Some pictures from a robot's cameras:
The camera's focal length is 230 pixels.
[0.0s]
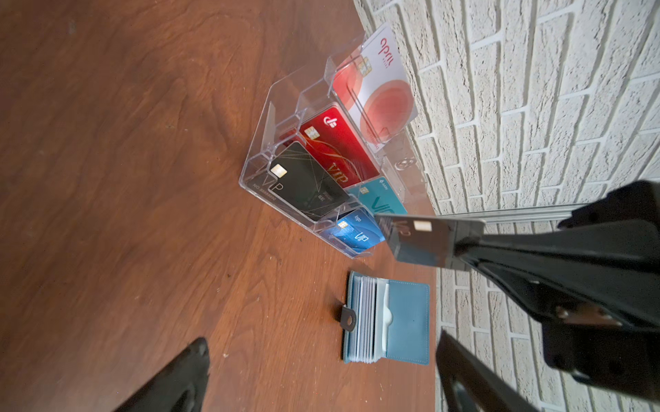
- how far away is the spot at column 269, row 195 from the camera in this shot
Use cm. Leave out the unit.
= 20.1
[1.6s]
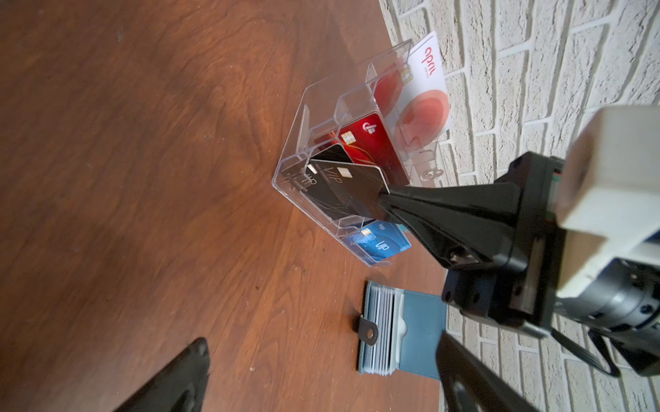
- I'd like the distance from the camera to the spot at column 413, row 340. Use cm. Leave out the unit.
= 34.0
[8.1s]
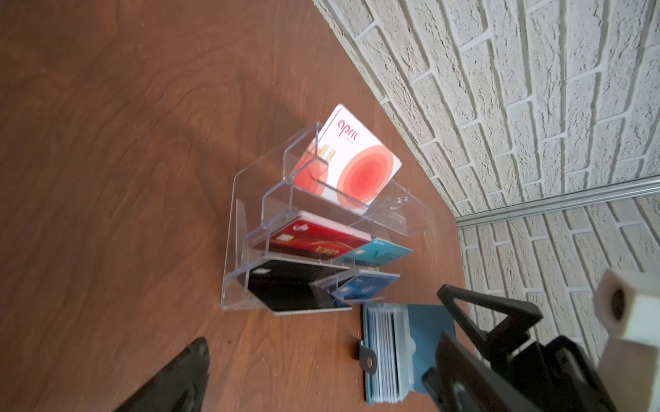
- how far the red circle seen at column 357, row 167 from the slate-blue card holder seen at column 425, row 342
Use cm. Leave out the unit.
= 27.0
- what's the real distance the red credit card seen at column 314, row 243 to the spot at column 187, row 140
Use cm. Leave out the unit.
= 12.3
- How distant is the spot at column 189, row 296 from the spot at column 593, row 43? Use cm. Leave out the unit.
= 66.9
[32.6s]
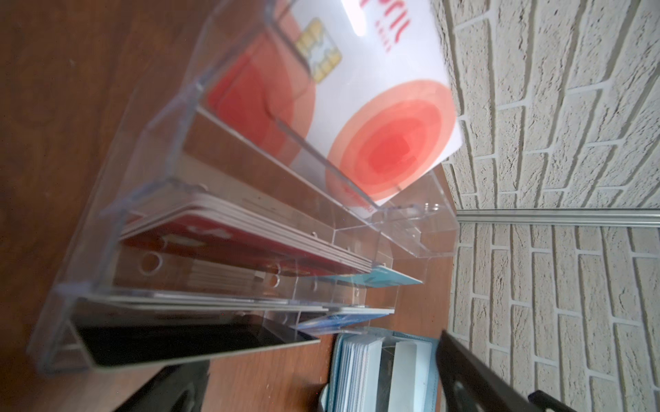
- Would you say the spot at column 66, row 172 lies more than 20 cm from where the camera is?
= no
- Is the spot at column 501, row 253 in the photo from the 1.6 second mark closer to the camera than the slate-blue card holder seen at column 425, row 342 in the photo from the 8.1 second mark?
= yes
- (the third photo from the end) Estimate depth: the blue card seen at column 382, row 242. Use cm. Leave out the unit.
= 27.4
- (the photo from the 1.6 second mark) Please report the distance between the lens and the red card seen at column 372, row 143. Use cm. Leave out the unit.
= 18.1
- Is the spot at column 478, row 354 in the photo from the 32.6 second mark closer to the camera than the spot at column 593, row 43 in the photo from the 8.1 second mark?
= no
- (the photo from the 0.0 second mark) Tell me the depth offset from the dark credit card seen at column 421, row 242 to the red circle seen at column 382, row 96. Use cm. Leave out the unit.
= 5.9
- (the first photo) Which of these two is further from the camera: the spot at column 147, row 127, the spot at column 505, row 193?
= spot at column 505, row 193
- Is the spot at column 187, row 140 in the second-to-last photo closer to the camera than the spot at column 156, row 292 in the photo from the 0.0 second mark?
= no
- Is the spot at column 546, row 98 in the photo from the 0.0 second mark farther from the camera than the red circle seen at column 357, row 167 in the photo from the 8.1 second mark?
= yes
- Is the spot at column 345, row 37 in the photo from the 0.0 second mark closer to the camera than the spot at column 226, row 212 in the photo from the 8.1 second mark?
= no
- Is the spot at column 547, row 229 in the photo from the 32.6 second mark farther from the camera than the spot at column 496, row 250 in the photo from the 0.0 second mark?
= yes
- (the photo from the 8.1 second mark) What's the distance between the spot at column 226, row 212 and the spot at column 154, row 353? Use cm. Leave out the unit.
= 9.7
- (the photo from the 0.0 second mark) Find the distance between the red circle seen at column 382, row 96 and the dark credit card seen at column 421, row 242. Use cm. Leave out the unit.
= 12.7
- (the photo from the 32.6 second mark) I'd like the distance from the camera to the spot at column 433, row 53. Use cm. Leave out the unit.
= 7.0
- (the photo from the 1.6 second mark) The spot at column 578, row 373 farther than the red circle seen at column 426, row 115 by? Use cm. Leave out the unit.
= 39.3
